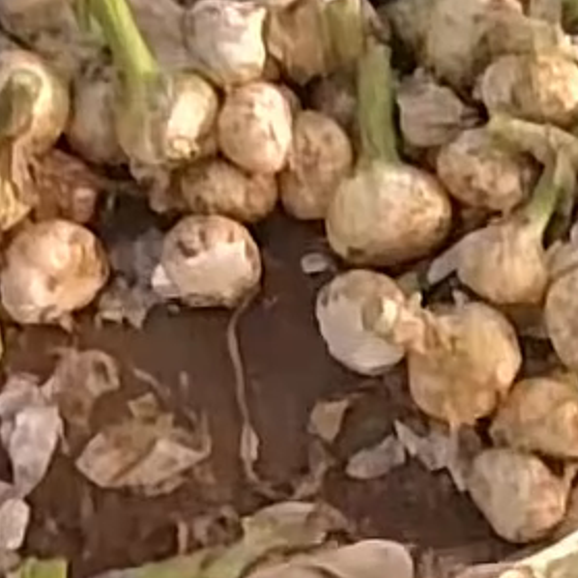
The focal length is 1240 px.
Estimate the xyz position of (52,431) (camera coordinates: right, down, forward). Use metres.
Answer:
(-0.131, 0.079, 0.693)

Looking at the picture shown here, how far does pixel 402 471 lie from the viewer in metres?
0.690

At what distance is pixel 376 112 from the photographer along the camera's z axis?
0.701 meters

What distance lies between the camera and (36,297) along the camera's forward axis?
0.681 metres

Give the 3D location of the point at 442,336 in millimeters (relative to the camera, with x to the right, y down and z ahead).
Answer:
(79, 24, 642)

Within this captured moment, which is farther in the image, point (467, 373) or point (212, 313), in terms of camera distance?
point (212, 313)

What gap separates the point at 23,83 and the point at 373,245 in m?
0.204

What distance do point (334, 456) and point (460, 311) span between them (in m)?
0.112

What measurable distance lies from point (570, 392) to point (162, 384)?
0.225 meters

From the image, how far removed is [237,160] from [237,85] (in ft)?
0.135

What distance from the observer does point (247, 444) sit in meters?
0.690

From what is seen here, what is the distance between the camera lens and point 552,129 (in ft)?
2.123

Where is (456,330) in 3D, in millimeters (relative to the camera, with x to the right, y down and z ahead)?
(86, 21, 643)

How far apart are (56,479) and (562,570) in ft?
1.279

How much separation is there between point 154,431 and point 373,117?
0.215 meters

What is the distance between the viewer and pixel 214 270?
0.687 m

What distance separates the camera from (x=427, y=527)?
27.43 inches

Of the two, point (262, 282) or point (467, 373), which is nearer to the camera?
point (467, 373)

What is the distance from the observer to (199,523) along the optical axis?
2.272ft

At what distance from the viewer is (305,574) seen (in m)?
0.356
